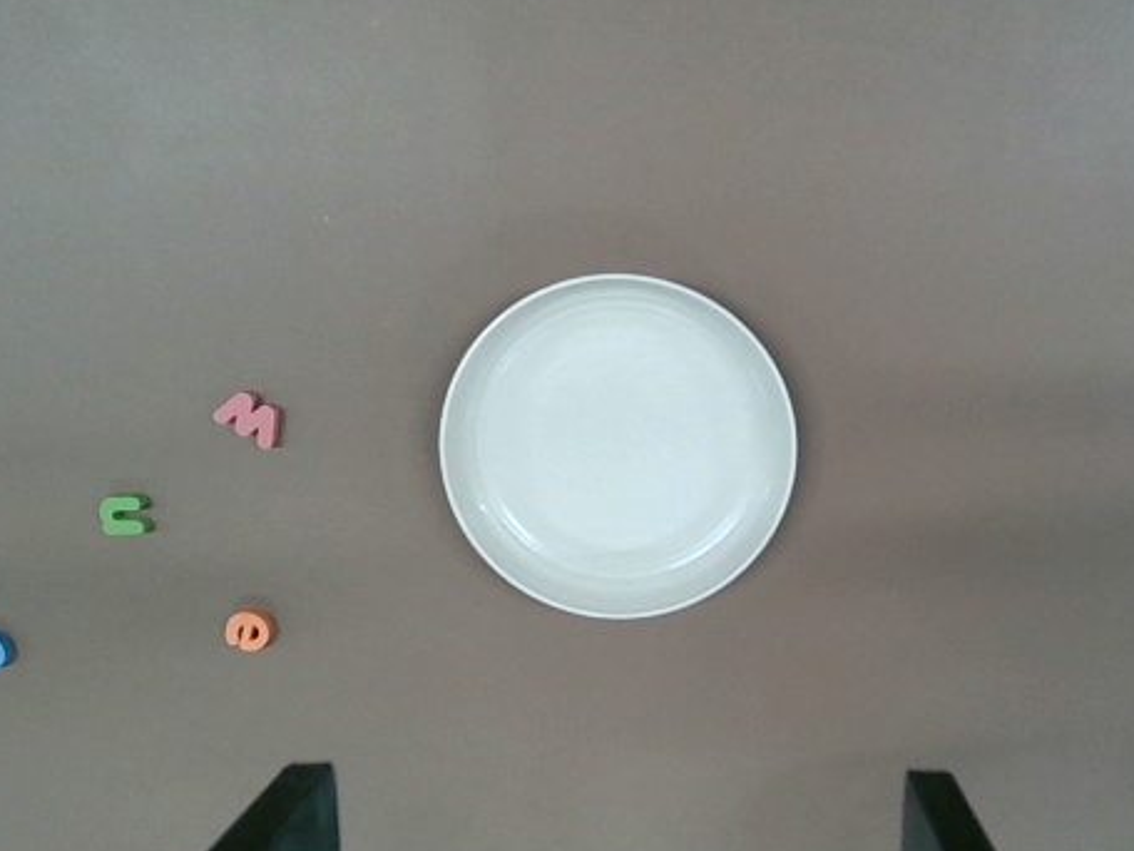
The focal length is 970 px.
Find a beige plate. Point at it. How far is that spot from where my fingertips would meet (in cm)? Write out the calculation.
Where the fingertips would meet: pixel (629, 792), depth ≈ 16.4 cm
Beige plate: pixel (617, 446), depth ≈ 55.5 cm
Ahead = object depth - fingertip depth = 55.5 - 16.4 = 39.1 cm
Right of the fingertips ≈ -3.2 cm
Down from the fingertips ≈ -5.7 cm
Distance = sqrt(ahead^2 + right^2 + down^2) = sqrt(39.1^2 + (-3.2)^2 + (-5.7)^2) = 39.6 cm
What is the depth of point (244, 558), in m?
0.572
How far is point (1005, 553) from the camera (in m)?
0.581
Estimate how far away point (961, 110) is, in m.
0.519
